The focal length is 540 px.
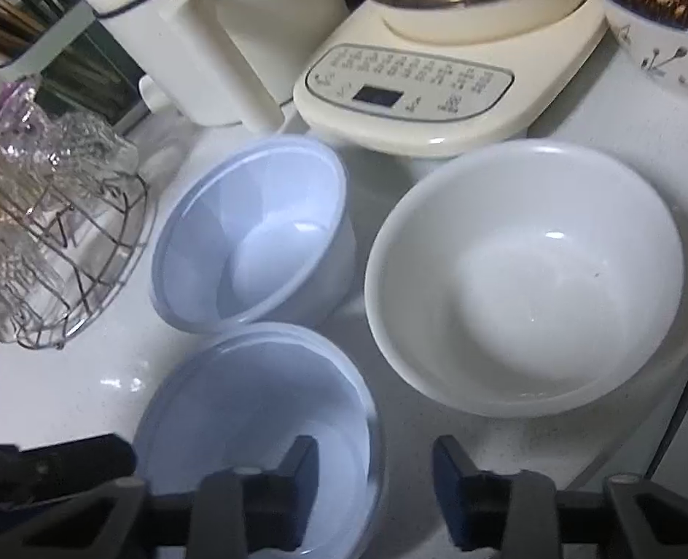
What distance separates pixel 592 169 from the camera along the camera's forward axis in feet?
0.656

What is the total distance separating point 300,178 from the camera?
0.996 feet

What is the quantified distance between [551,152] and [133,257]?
11.54 inches

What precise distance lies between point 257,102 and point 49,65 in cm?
25.1

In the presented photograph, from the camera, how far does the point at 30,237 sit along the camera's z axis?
0.325 m

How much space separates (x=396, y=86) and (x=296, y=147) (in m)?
0.067

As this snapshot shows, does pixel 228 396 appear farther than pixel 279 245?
No

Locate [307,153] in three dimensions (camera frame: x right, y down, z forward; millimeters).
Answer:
(-19, -68, 283)

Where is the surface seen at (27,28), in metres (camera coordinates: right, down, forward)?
(-0.298, -0.239, 0.403)

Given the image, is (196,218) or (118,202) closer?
(196,218)

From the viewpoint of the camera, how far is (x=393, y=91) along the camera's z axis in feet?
0.952

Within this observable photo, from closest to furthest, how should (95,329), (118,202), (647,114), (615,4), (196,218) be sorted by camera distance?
(615,4) → (647,114) → (196,218) → (95,329) → (118,202)

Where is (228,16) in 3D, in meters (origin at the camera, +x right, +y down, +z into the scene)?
(-0.076, -0.172, 0.318)

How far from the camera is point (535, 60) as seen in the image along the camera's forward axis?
260 millimetres

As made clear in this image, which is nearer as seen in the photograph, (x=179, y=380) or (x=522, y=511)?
(x=522, y=511)

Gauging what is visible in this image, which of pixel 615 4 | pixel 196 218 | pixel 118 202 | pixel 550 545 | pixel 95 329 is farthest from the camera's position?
pixel 118 202

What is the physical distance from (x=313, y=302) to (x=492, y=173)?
0.100 m

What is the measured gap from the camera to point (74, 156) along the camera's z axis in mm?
343

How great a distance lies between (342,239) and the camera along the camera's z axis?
0.814 feet

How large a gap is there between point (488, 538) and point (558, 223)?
0.556 feet

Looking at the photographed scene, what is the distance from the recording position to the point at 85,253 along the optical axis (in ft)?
1.241

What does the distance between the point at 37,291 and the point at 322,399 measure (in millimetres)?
239

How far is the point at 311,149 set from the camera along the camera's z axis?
0.925 feet
